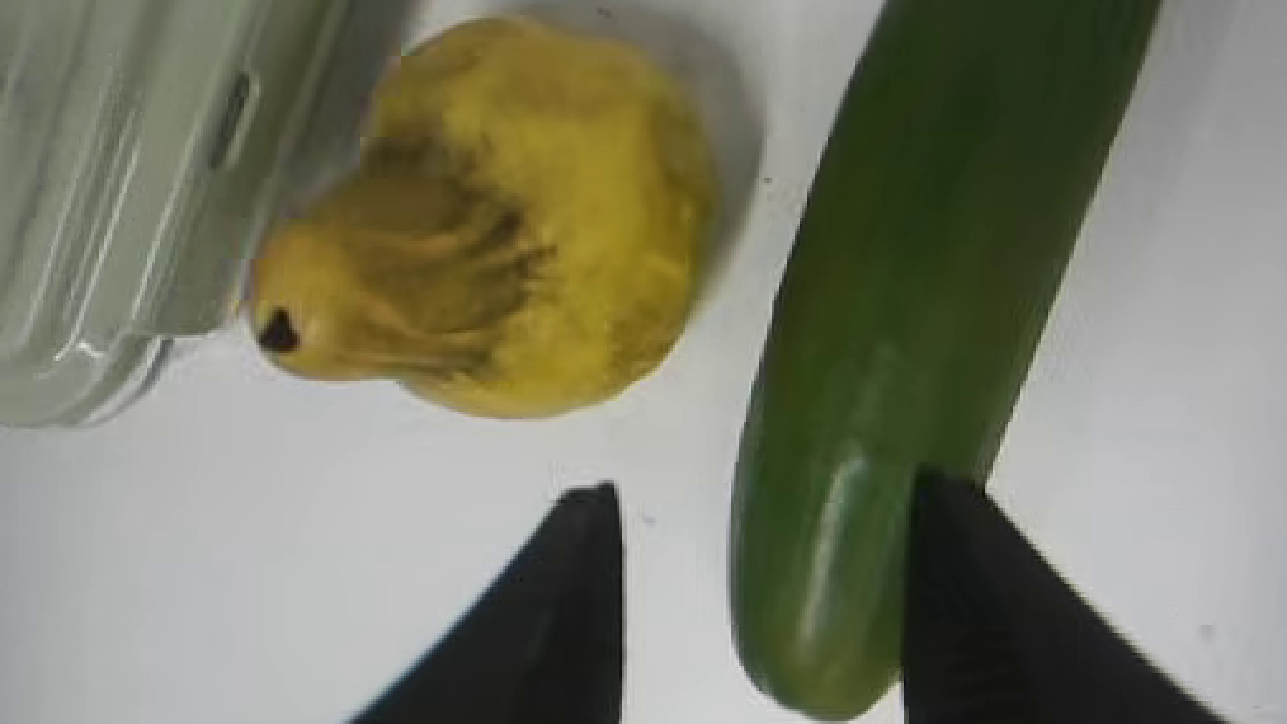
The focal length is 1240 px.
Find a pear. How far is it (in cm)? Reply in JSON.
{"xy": [491, 222], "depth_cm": 19.9}
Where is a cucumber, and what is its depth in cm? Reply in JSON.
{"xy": [945, 217], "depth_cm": 21.0}
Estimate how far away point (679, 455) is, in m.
0.266
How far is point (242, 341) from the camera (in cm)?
28.7
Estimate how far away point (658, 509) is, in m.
0.268
